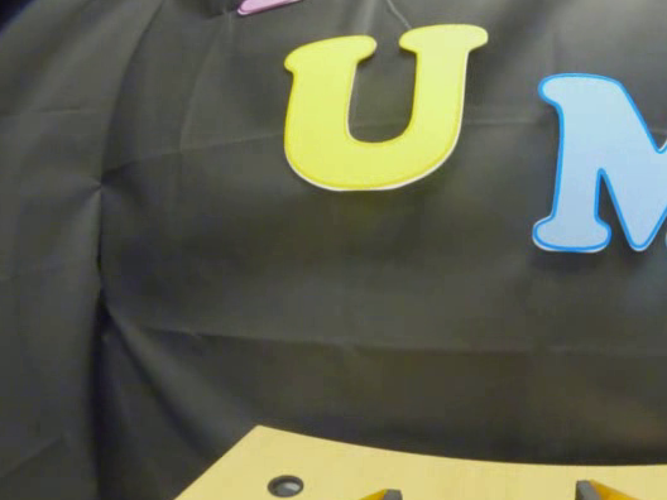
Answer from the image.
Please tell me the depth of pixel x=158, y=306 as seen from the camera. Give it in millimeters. 814mm from the camera.
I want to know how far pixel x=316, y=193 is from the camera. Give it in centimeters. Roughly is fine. About 67cm from the camera.
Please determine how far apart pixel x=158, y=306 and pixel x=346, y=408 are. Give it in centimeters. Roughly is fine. I'd say 47cm.
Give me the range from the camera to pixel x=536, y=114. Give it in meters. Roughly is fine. Pixel x=536, y=114 sits about 0.54m away.
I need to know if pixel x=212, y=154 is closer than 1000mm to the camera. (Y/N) Y
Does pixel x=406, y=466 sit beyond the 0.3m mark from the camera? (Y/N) Y
